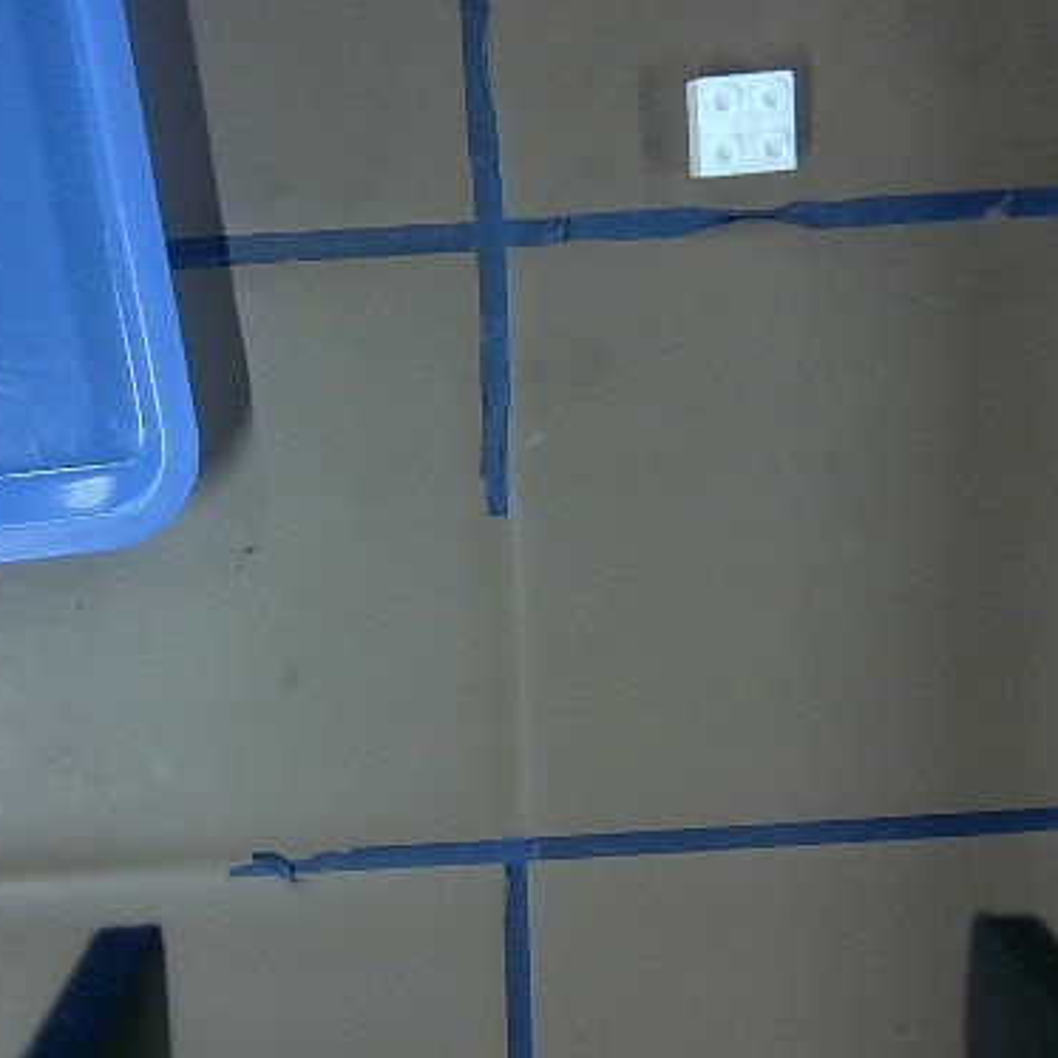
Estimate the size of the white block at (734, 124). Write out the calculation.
Physical size ≈ 3.5 cm
Opposite edges: (690, 127), (795, 121)
Size in pixels = √((795 - 690)² + (127 - 121)²) = 105 px
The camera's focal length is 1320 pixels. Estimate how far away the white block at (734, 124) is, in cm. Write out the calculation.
Distance = focal length · physical size / size in pixels = 1320 · 3.5 / 105 = 44.0 cm
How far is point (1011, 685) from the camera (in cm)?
50.4
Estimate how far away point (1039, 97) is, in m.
0.45
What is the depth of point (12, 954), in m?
0.53
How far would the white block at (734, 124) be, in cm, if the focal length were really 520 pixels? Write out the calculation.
Distance = focal length · physical size / size in pixels = 520 · 3.5 / 105 = 17.3 cm
